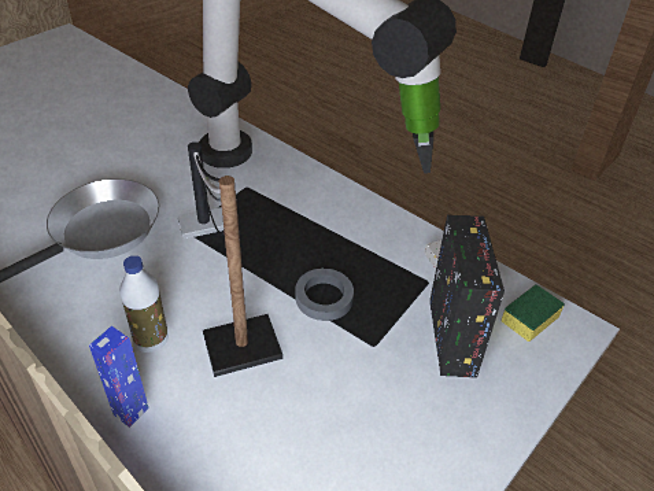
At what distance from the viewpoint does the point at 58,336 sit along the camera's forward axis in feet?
3.60

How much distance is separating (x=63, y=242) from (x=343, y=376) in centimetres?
65.8

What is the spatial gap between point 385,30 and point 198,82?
1.735ft

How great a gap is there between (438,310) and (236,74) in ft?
2.27

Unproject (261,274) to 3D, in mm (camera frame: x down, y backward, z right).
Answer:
(58, -1226, -134)

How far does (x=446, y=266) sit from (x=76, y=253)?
28.87 inches

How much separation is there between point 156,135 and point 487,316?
3.310 feet

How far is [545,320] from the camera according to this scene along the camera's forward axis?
3.687 ft

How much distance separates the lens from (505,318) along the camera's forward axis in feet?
3.78

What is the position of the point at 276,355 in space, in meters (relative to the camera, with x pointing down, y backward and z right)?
(0.190, -1.072, -0.090)

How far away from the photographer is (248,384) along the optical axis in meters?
1.05

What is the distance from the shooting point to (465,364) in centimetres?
105.0

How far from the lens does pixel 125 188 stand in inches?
53.74

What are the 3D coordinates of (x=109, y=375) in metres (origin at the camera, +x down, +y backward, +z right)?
(0.189, -0.886, -0.320)

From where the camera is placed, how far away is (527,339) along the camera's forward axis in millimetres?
1133

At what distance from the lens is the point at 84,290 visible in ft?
3.87

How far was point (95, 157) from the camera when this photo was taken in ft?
4.91

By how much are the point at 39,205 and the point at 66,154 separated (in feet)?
0.66
